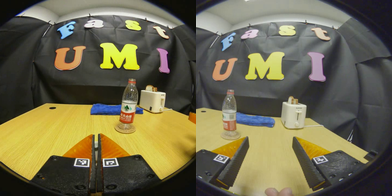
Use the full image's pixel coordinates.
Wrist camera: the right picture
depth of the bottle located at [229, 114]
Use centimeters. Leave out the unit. 25.8
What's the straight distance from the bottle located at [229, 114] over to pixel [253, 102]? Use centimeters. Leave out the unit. 47.0
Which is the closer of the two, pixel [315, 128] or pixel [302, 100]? pixel [315, 128]
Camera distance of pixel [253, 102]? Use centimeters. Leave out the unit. 71.3
